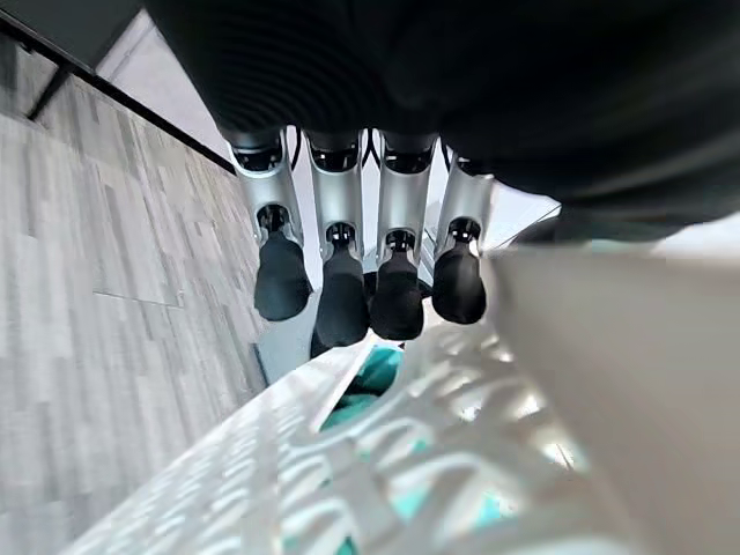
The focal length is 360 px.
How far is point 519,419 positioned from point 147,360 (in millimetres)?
956

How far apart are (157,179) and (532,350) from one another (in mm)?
1458

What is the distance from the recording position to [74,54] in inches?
33.67

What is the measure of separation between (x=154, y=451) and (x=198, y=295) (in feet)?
1.600

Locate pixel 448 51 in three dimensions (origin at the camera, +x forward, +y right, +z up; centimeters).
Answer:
(4.6, 0.9, 3.2)

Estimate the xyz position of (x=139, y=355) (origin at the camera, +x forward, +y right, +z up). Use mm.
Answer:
(846, -555, -131)

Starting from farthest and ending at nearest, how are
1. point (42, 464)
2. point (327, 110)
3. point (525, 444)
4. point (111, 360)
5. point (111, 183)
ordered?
1. point (111, 183)
2. point (111, 360)
3. point (42, 464)
4. point (525, 444)
5. point (327, 110)

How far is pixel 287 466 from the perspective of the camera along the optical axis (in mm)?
149

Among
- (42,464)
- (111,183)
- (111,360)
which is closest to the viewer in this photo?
(42,464)

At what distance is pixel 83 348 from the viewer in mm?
754

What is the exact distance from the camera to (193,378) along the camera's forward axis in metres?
0.936

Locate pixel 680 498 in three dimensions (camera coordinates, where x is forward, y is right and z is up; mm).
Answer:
(71, 61, -40)

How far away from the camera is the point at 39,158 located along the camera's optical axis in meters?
0.904

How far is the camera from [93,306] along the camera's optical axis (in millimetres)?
818

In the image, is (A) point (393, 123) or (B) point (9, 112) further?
(B) point (9, 112)

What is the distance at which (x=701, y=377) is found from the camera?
0.239 feet

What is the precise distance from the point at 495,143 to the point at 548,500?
82mm

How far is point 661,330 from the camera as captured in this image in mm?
80

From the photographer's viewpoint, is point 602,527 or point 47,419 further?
point 47,419

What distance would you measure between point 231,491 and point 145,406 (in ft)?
2.621

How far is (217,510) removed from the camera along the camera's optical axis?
0.481 ft

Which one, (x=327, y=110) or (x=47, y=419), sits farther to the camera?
(x=47, y=419)

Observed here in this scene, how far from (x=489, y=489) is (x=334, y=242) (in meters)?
0.094
